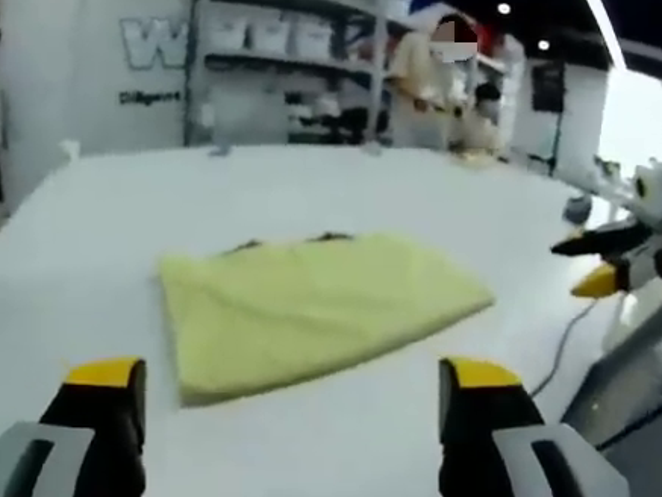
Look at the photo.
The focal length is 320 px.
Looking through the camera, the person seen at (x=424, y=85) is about one hundred sixty centimetres away.
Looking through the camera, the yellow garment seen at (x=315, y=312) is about thirty-three centimetres away.
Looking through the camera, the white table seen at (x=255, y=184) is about seventy-one centimetres away.
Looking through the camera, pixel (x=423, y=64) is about one hundred fifty-seven centimetres away.
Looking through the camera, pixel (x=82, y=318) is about twenty-five centimetres away.
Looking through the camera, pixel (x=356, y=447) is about twenty centimetres away.
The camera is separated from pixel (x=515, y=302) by thirty-nine centimetres.
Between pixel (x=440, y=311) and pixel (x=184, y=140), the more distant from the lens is pixel (x=184, y=140).
